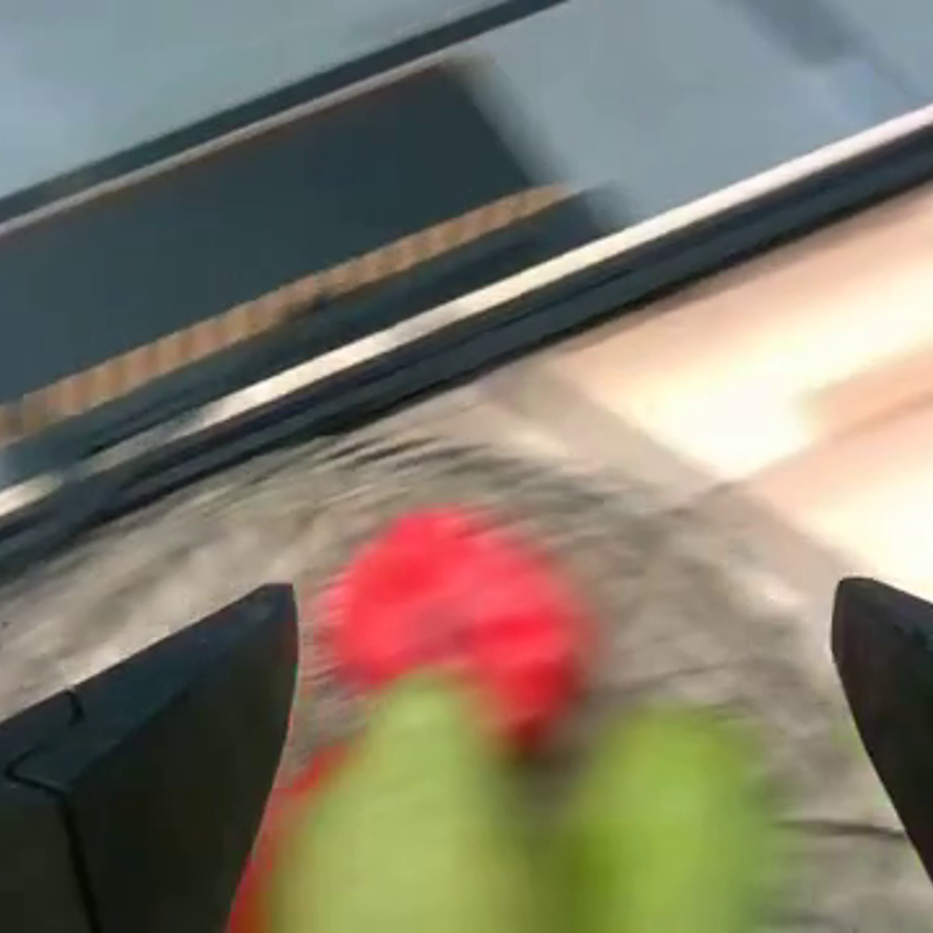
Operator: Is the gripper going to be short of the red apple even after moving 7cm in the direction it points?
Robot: yes
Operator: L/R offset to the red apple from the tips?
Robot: 2cm to the left
